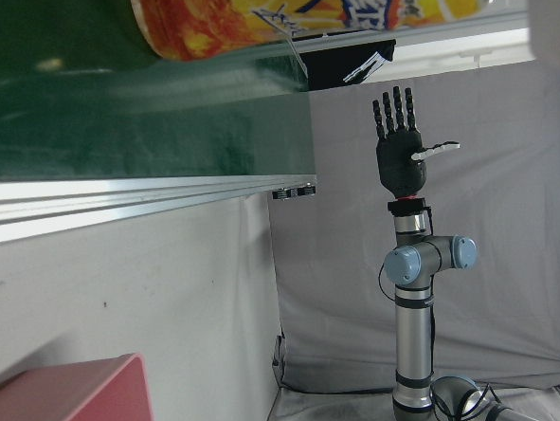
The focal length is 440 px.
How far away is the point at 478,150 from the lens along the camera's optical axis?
4.310 ft

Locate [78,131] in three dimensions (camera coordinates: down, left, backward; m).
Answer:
(-0.031, 0.079, -0.172)

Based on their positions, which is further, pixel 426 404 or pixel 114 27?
pixel 426 404

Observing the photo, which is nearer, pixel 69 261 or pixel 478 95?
pixel 69 261

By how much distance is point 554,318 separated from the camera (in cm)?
133.0

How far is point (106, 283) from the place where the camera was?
52.8 centimetres

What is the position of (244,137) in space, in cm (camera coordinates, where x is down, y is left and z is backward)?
(-7.2, 3.5, -43.3)

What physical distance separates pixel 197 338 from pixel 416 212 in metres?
0.56

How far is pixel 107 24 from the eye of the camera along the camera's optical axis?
0.20 metres

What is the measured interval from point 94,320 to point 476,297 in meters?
1.21

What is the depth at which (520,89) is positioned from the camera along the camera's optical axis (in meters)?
1.27

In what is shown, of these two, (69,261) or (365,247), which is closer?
(69,261)

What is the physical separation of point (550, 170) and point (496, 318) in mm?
479

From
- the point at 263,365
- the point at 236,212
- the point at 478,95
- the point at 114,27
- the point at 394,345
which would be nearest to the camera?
the point at 114,27

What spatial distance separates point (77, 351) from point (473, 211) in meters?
1.20

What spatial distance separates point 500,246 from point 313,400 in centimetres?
75.0

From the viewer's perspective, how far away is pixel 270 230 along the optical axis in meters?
1.46

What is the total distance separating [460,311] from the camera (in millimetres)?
1376

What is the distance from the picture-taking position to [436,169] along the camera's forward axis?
52.85 inches

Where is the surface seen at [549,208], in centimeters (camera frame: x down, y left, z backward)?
(-0.7, -80.7, -129.7)

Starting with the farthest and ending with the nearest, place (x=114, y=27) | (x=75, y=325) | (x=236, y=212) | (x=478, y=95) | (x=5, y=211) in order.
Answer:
1. (x=478, y=95)
2. (x=236, y=212)
3. (x=75, y=325)
4. (x=114, y=27)
5. (x=5, y=211)

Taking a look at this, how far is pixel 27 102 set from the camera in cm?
14.7

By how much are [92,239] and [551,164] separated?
1.29m
